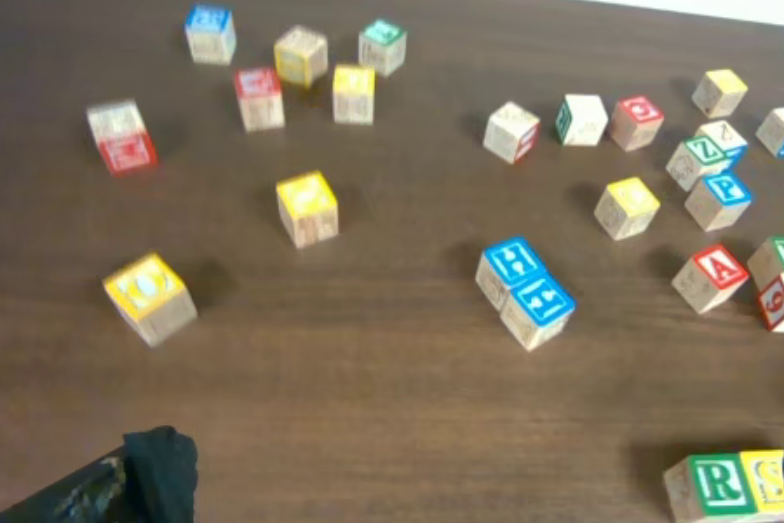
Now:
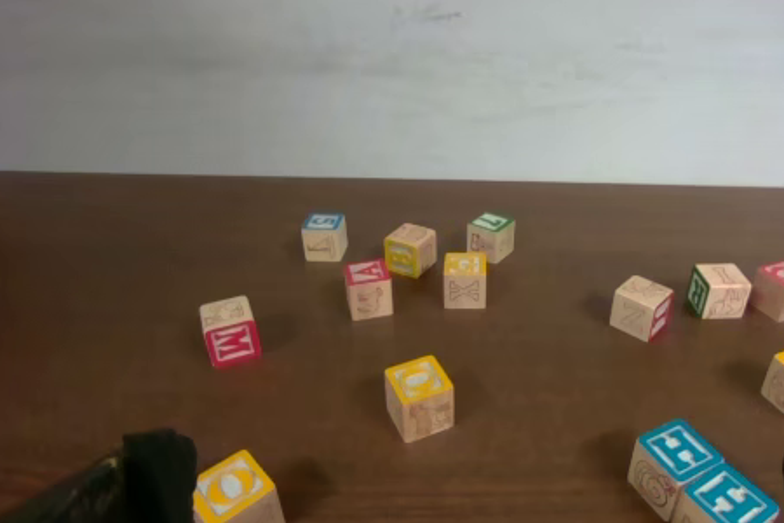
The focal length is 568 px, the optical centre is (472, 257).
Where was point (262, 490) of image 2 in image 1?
[174, 290]
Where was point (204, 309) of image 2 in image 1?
[93, 117]
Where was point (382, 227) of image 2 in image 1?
[272, 22]
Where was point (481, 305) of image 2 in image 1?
[369, 120]
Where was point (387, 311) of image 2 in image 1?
[279, 121]
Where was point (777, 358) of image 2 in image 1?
[609, 188]
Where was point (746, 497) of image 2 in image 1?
[554, 297]
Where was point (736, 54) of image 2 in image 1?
out of view
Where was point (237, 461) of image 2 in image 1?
[149, 263]
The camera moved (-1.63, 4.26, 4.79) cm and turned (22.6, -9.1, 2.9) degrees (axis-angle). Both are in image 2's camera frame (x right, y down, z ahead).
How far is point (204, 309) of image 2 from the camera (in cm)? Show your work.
In image 1: (93, 117)
Lens distortion: small
Without the rotation = (93, 117) rotated by (-22.6, 9.1, -2.9) degrees = (215, 362)
Parallax in y = 362 − 309 = 53 px
Pixels from centre = 362 − 257 = 105 px
Depth = (focal length × move down − pixels from centre × move ahead) ÷ parallax = (568 × 4.26 − 105 × 4.79) ÷ 53 = (2419.68 − 502.95) ÷ 53 = 1916.73 ÷ 53 = 36.2 cm
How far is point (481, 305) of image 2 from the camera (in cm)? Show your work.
In image 1: (369, 120)
Lens distortion: small
Without the rotation = (369, 120) rotated by (-22.6, 9.1, -2.9) degrees = (461, 351)
Parallax in y = 351 − 305 = 46 px
Pixels from centre = 351 − 257 = 94 px
Depth = (focal length × move down − pixels from centre × move ahead) ÷ parallax = (568 × 4.26 − 94 × 4.79) ÷ 46 = (2419.68 − 450.26) ÷ 46 = 1969.42 ÷ 46 = 42.8 cm
